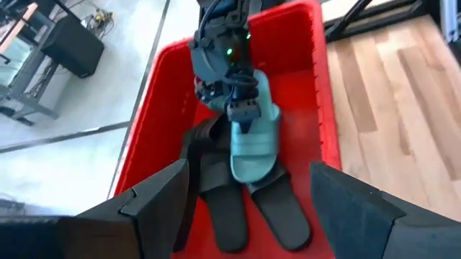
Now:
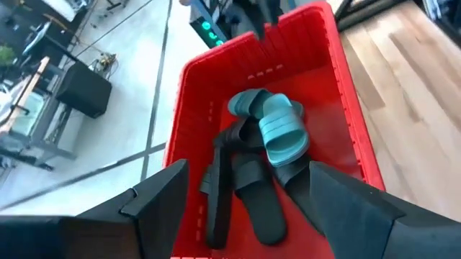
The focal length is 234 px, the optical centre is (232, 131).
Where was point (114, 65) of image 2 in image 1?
[109, 24]
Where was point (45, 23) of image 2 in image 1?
out of view
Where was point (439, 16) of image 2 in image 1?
[455, 40]
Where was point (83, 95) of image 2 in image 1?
[72, 52]
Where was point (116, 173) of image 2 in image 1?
[96, 140]
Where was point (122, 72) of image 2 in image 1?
[117, 33]
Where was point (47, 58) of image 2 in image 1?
[35, 4]
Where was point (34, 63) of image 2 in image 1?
[20, 8]
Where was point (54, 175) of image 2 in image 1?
[33, 130]
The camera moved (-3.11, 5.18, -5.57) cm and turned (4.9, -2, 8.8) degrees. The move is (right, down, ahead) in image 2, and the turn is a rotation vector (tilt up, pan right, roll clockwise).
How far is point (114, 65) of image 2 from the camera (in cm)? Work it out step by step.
Match in image 1: (109, 24)
Lens distortion: small
Corrected for the turn = (109, 24) rotated by (-4.9, 2, -8.8) degrees = (110, 67)
Shift in x = 110 - 114 = -4 px, too small to triangulate
Depth ≈ 392.2 cm
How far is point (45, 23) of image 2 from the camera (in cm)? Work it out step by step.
Match in image 1: out of view, so can't triangulate
Depth ≈ 337.6 cm
